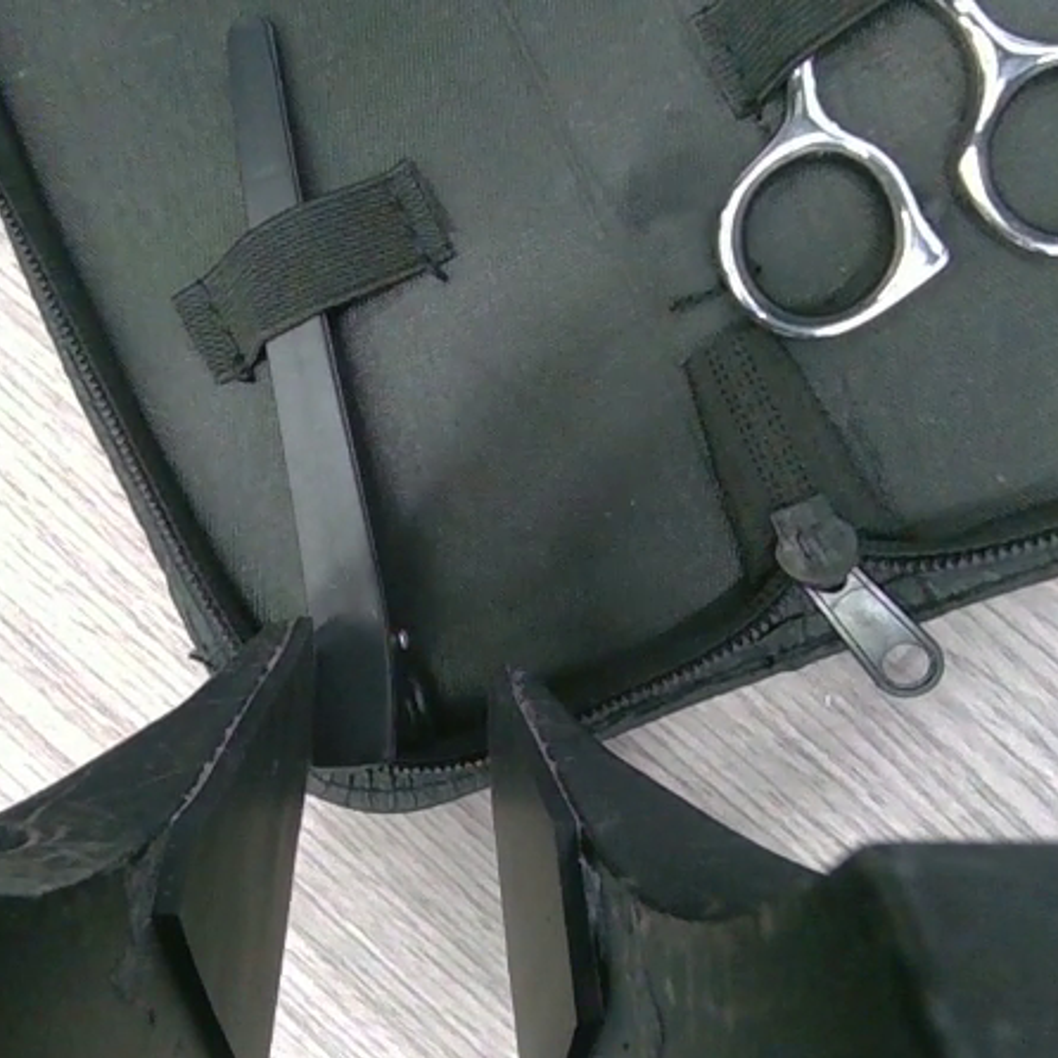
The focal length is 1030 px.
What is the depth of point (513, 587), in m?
0.16
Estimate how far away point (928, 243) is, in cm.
13.6
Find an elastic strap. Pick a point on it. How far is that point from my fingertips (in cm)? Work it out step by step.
Where the fingertips would meet: at (388, 689), depth: about 14.9 cm
Elastic strap: at (349, 243), depth: about 15.6 cm
Forward = object depth - fingertip depth = 15.6 - 14.9 = 0.7 cm
Right of the fingertips: about -0.6 cm
Down from the fingertips: about -6.7 cm
Total distance = sqrt(forward^2 + right^2 + down^2) = sqrt(0.7^2 + (-0.6)^2 + (-6.7)^2) = 6.8 cm
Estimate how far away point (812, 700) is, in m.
0.16
